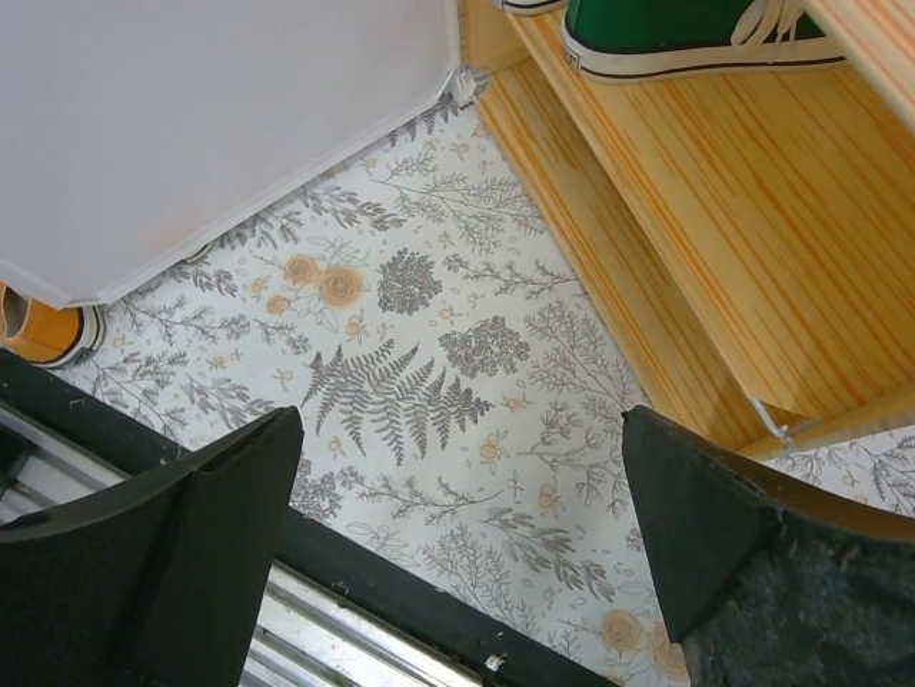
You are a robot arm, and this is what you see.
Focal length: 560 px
(1) If the green sneaker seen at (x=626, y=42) tows the orange shoe behind it, which way is the pair heading in the image, left or right?
(A) left (B) right
Solution: B
(2) Sweeping across the picture rightward, which of the green sneaker or the orange shoe gets touched first?
(A) the green sneaker (B) the orange shoe
Solution: B
